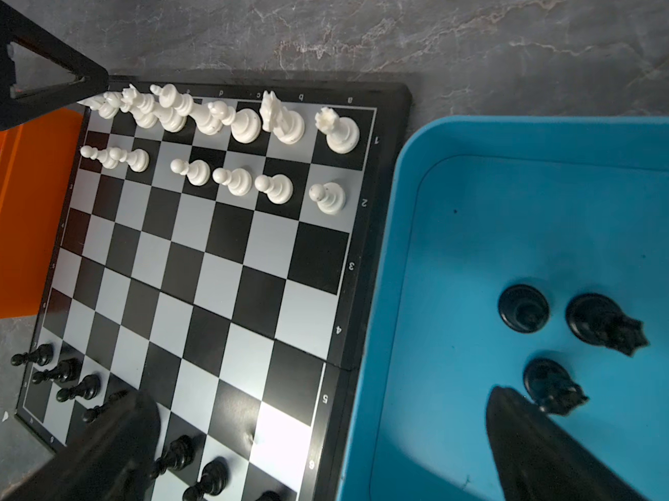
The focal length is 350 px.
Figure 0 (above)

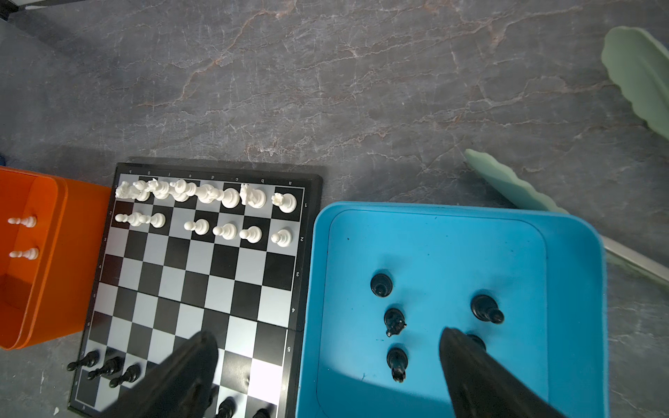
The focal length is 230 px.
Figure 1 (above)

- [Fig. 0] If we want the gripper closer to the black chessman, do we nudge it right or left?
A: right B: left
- B
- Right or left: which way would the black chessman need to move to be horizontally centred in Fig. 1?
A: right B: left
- A
